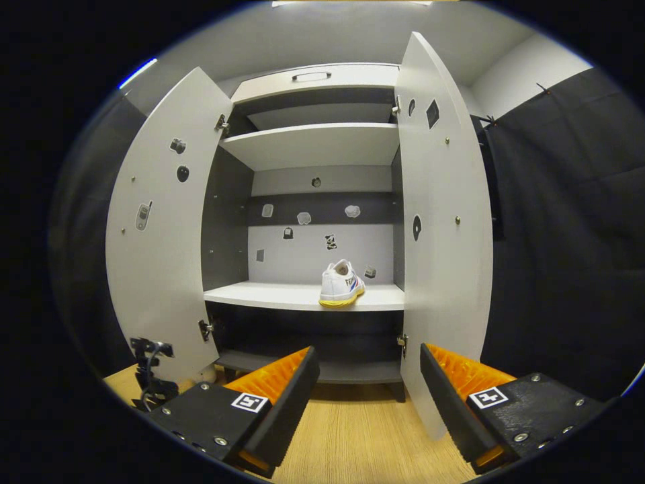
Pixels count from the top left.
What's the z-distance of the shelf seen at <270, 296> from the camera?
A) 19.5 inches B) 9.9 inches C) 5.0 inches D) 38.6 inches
A
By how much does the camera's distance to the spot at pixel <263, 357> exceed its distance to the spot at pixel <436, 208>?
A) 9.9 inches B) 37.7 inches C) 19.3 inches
A
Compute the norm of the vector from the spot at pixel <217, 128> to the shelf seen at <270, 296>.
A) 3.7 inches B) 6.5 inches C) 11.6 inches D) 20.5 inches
D
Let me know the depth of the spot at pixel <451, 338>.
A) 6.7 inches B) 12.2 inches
A
